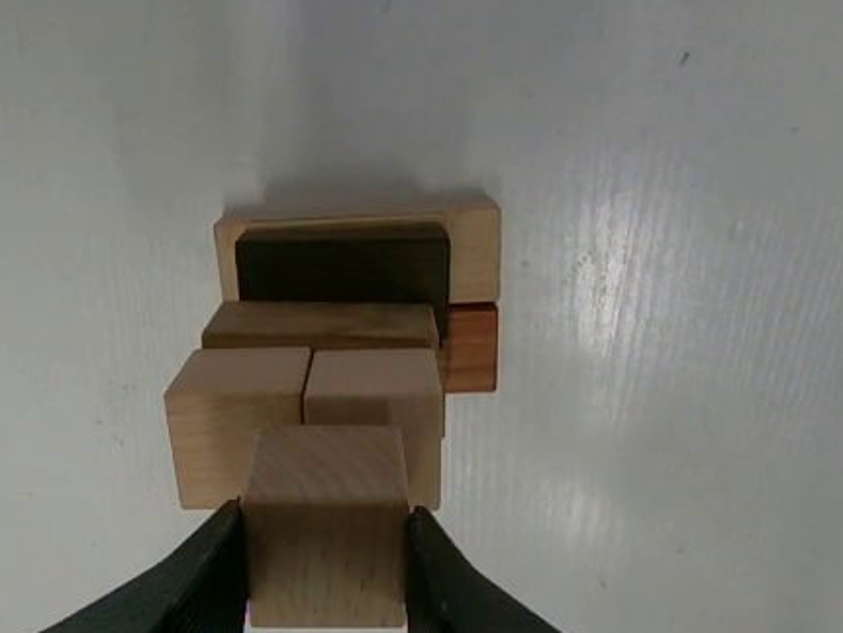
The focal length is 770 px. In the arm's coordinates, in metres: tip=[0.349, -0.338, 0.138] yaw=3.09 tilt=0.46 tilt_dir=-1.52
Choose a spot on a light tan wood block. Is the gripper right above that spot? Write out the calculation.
Light tan wood block: pixel (326, 510)
Where the gripper would land: (327, 517)
Gap right in the image ≈ 0.002 m
Gap up in the image ≈ 0.009 m
Image right, in the arm's axes = (cos(yaw), sin(yaw)) = (cos(3.09), sin(3.09)) = (-0.999, 0.052)
Image up, in the arm's axes = (-sin(yaw), cos(yaw)) = (-0.052, -0.999)
Move = gap right × image right + gap up × image up = 0.002 × (-0.999, 0.052) + 0.009 × (-0.052, -0.999) = (-0.002, -0.009) m
New position = tip + move = (0.349, -0.338) + (-0.002, -0.009) = (0.347, -0.347) m
Length of the move = √((-0.002)² + (-0.009)²) = 0.009 m
Lined up (within 0.02 m)? 0.009 < 0.02, so yes
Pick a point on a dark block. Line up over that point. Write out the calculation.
Dark block: pixel (342, 265)
Where the gripper would land: (327, 517)
Gap right in the image ≈ -0.004 m
Gap up in the image ≈ 0.031 m
Image right, in the arm's axes = (cos(yaw), sin(yaw)) = (cos(3.09), sin(3.09)) = (-0.999, 0.052)
Image up, in the arm's axes = (-sin(yaw), cos(yaw)) = (-0.052, -0.999)
Move = gap right × image right + gap up × image up = -0.004 × (-0.999, 0.052) + 0.031 × (-0.052, -0.999) = (0.002, -0.031) m
New position = tip + move = (0.349, -0.338) + (0.002, -0.031) = (0.351, -0.369) m
Length of the move = √(0.002² + (-0.031)²) = 0.031 m
Lined up to begin with (within 0.02 m)? 0.031 ≥ 0.02, so no
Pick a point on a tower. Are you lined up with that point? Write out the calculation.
Tower: pixel (346, 324)
Where the gripper would land: (327, 517)
Gap right in the image ≈ 0.000 m
Gap up in the image ≈ 0.020 m
Image right, in the arm's axes = (cos(yaw), sin(yaw)) = (cos(3.09), sin(3.09)) = (-0.999, 0.052)
Image up, in the arm's axes = (-sin(yaw), cos(yaw)) = (-0.052, -0.999)
Move = gap right × image right + gap up × image up = 0.000 × (-0.999, 0.052) + 0.020 × (-0.052, -0.999) = (-0.001, -0.020) m
New position = tip + move = (0.349, -0.338) + (-0.001, -0.020) = (0.348, -0.358) m
Length of the move = √((-0.001)² + (-0.020)²) = 0.02002 m
Lined up (within 0.02 m)? 0.02002 ≥ 0.02, so no
